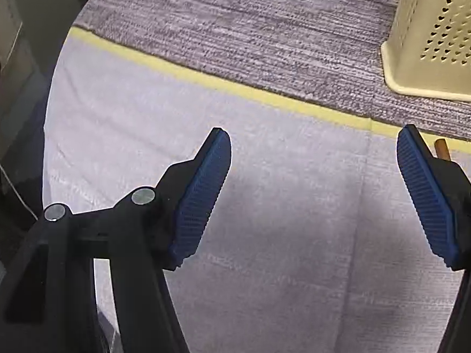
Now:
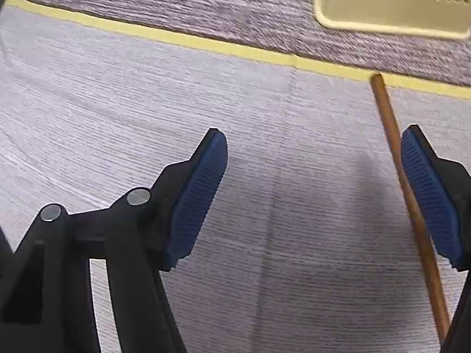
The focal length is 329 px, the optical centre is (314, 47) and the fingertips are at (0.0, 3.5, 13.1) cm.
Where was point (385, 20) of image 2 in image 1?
[448, 88]
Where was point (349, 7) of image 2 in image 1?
[418, 75]
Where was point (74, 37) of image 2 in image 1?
[150, 82]
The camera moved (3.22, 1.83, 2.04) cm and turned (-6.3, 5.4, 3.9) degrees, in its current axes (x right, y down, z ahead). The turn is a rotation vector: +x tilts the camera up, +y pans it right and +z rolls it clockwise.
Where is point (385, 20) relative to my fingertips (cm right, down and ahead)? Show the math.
Same point in image 1: (448, 88)
Lens distortion: too large to triangulate
Estimated depth ≈ 23.6 cm
Right of the camera = (x − centre x) × depth / focal length = (385 − 314) × 23.6 / 329 = 5.1 cm
Down from the camera = (y − centre y) × depth / focal length = (20 − 47) × 23.6 / 329 = -1.9 cm
Offset = (right, down, depth) − fingertips = (5.1, -1.9, 23.6) − (0.0, 3.5, 13.1) = (5.1, -5.4, 10.5) cm
Would closing now pinch that exact spot? no
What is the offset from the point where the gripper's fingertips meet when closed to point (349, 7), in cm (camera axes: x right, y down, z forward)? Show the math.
Same point in image 1: (418, 75)
Lens distortion: too large to triangulate
Estimated depth ≈ 22.6 cm
Right of the camera = (x − centre x) × depth / focal length = (349 − 314) × 22.6 / 329 = 2.4 cm
Down from the camera = (y − centre y) × depth / focal length = (7 − 47) × 22.6 / 329 = -2.7 cm
Offset = (right, down, depth) − fingertips = (2.4, -2.7, 22.6) − (0.0, 3.5, 13.1) = (2.4, -6.2, 9.5) cm
Would closing now pinch that exact spot? no
